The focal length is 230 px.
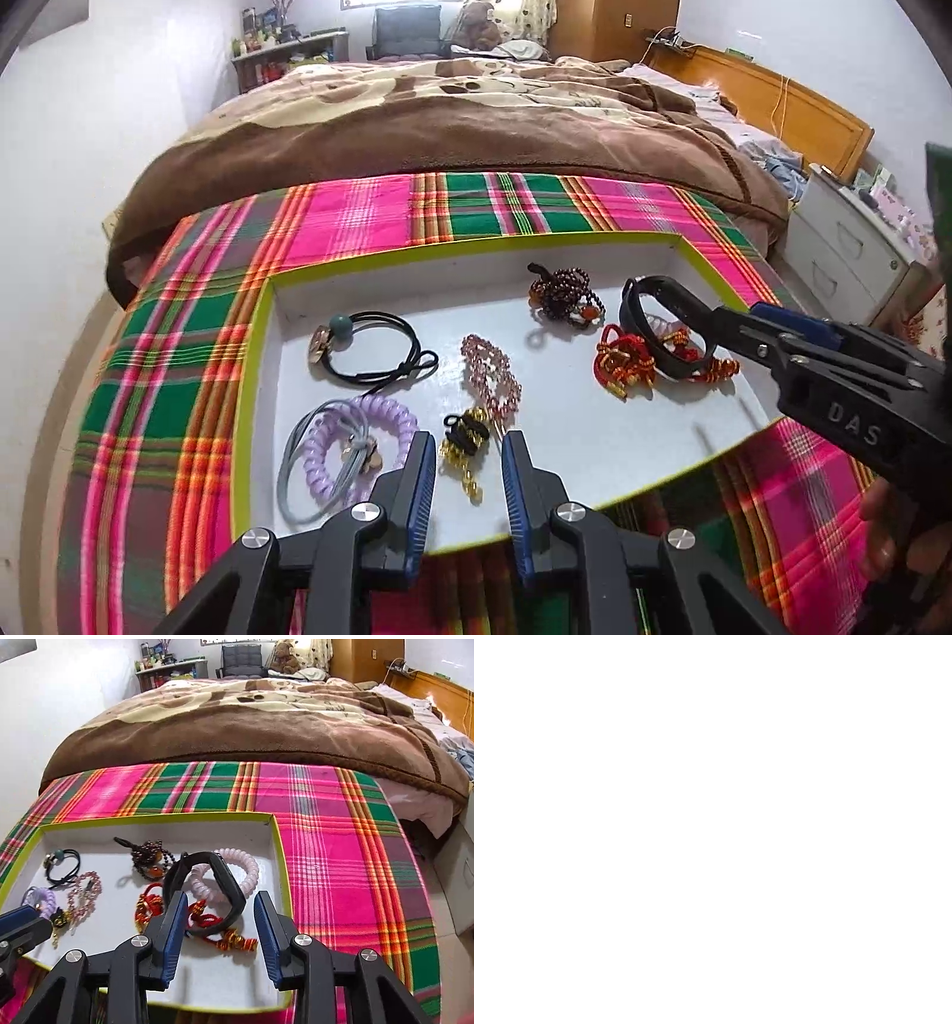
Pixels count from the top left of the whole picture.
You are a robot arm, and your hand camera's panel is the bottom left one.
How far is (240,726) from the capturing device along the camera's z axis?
614 millimetres

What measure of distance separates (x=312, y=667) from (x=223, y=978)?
111.99 inches

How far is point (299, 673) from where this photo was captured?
190.3 centimetres

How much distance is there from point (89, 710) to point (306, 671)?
2.185 meters

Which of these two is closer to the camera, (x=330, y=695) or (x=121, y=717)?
(x=121, y=717)

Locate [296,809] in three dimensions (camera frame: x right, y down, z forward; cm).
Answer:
(6.6, -2.4, 24.2)

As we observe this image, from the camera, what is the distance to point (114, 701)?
5.600 ft

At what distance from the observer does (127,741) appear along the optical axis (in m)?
0.604

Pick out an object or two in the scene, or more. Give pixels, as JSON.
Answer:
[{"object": "pink coil tie", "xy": [244, 864]}, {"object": "black band bracelet", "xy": [221, 885]}, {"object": "red cord bracelets", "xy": [147, 907]}]

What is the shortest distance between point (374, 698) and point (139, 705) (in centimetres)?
116.4

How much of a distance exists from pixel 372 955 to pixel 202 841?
0.547 ft

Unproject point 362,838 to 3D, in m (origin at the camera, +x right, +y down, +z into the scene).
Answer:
(0.129, 0.007, 0.207)

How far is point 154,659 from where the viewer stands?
194.5 cm

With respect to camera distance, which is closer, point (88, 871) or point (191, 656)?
point (88, 871)

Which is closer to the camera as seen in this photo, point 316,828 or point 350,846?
point 350,846

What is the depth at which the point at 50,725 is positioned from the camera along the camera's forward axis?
104.2cm

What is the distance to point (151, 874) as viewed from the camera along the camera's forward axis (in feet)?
0.581

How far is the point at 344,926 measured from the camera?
14.6 centimetres
